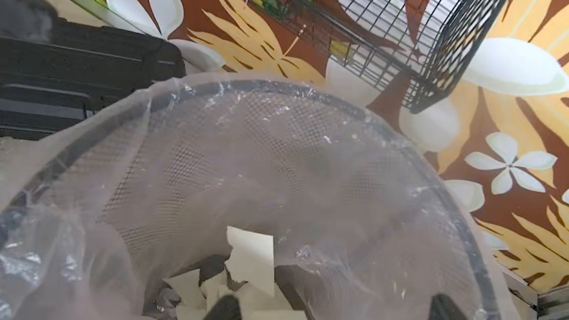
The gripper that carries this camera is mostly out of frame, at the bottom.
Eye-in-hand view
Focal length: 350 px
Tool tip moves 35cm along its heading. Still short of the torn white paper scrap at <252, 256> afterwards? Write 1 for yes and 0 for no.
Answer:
0
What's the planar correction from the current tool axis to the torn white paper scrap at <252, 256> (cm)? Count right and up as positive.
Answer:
(-7.8, -16.1)
